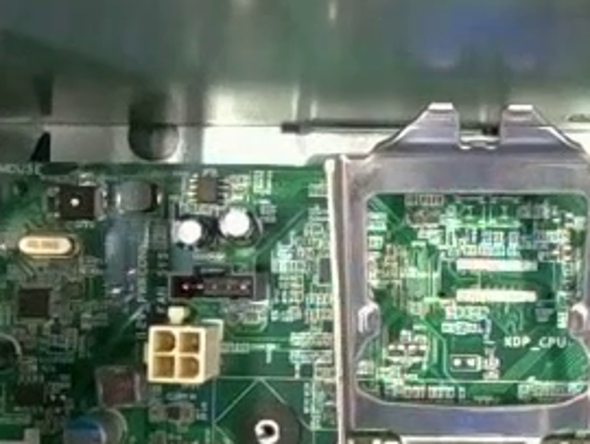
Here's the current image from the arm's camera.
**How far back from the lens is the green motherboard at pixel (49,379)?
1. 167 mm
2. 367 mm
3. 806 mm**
1. 167 mm

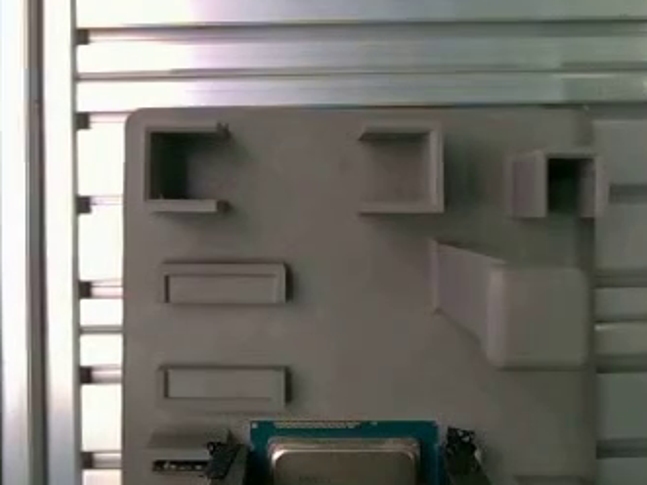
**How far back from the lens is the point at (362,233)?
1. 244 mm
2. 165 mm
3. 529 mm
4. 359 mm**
4. 359 mm

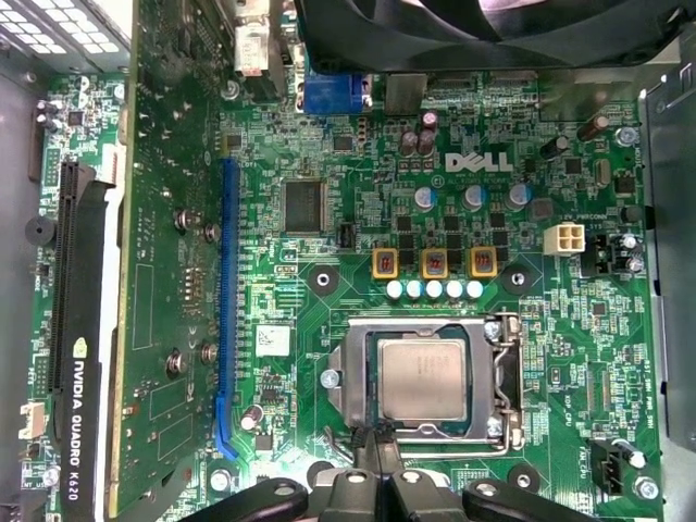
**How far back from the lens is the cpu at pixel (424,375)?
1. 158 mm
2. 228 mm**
1. 158 mm

